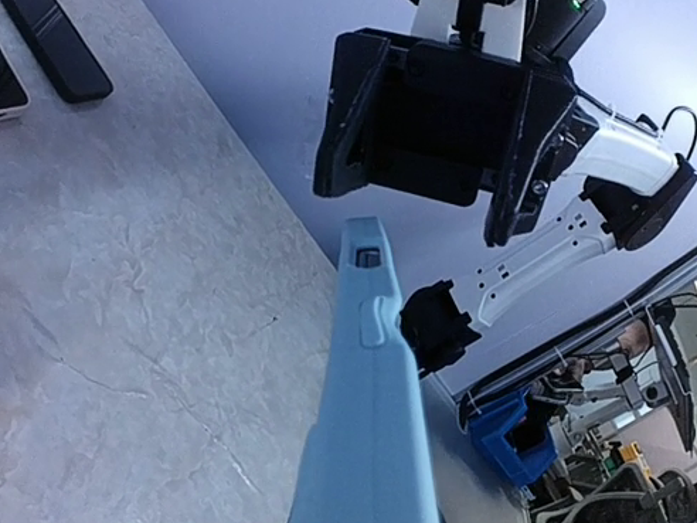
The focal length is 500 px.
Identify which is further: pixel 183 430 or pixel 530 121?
pixel 183 430

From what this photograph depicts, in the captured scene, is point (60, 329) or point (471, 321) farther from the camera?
point (471, 321)

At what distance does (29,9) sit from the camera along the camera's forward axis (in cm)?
36.5

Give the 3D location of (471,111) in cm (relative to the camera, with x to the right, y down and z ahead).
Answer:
(5.2, -6.3, 20.1)

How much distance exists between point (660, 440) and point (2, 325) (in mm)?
4348

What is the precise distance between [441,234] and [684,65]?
501 mm

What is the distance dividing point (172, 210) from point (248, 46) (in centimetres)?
39.6

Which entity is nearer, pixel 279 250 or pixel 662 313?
pixel 279 250

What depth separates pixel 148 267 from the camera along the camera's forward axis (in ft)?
1.241

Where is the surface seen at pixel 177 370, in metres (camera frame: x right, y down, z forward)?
(-0.125, 0.080, 0.347)

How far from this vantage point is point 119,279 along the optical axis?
0.343 m

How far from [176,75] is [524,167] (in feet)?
1.908

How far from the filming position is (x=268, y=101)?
0.749 metres

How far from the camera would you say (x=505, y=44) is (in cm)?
19.8

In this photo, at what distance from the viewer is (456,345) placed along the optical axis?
1.839 ft

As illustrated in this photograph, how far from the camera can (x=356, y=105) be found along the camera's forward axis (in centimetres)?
19.3

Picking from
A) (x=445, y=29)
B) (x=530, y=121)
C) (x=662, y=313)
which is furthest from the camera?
(x=662, y=313)

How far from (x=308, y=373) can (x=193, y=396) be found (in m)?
0.180

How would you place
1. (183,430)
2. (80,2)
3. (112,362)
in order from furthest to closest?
(80,2) > (183,430) > (112,362)

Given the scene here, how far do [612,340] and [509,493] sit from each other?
34.5 cm

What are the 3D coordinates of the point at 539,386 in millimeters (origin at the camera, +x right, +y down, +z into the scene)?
(358, 236, 878)

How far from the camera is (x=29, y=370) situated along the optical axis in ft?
0.773

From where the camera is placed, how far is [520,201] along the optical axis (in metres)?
0.184
